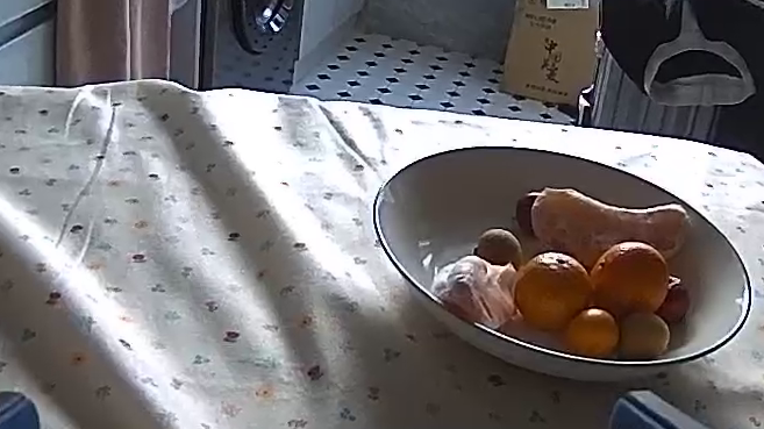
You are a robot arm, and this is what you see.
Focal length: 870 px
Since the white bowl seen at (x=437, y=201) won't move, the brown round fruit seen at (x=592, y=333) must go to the left in the image to meet it.
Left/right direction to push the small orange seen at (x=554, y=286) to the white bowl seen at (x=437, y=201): left.
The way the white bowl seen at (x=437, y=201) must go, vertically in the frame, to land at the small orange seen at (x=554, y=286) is down.
